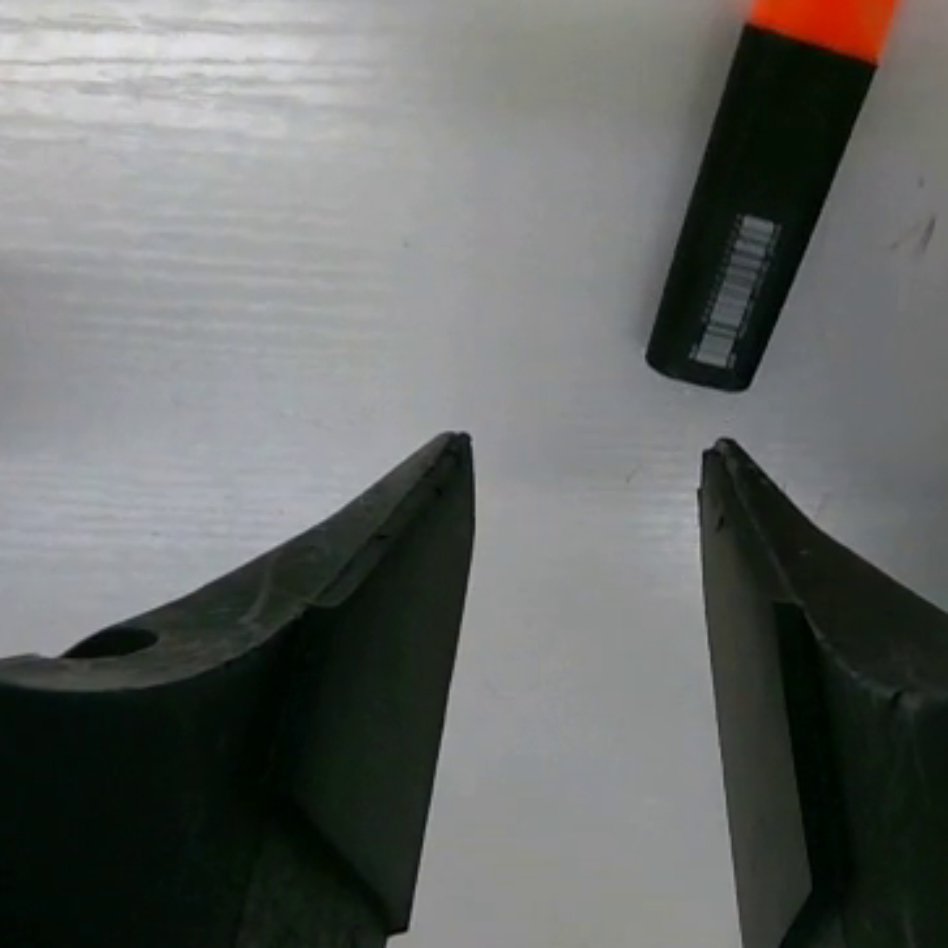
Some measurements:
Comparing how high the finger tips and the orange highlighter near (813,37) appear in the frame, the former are lower.
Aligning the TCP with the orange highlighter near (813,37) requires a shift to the right.
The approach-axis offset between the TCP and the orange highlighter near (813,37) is 0.085 m.
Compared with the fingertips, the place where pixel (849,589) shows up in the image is lower.
